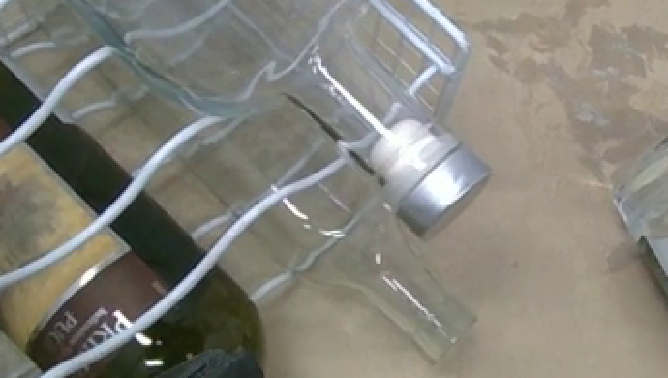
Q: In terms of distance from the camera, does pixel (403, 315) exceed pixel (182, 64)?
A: yes
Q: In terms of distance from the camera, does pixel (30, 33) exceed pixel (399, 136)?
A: yes
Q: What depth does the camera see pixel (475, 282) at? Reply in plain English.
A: 42.3 cm from the camera.
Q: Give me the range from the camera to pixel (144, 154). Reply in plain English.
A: That's 43.5 cm.
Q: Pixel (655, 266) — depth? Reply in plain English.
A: Close to 41.9 cm.
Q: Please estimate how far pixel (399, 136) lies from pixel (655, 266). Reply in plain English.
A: Estimated: 21.5 cm.
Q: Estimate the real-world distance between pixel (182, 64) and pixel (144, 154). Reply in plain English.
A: Roughly 15.5 cm.
